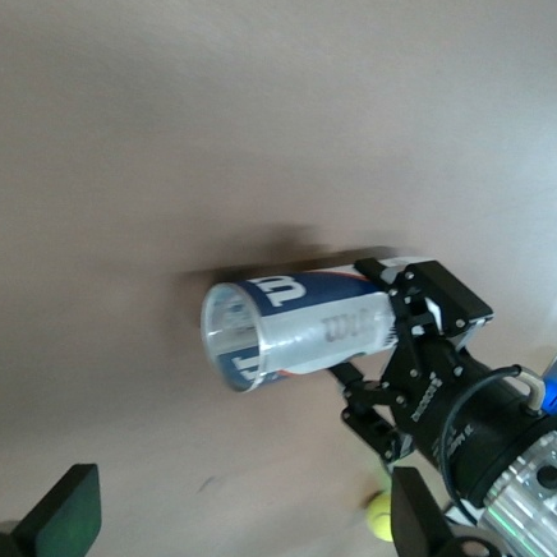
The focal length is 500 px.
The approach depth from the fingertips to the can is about 133 millimeters.
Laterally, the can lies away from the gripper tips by 7 millimeters to the right.
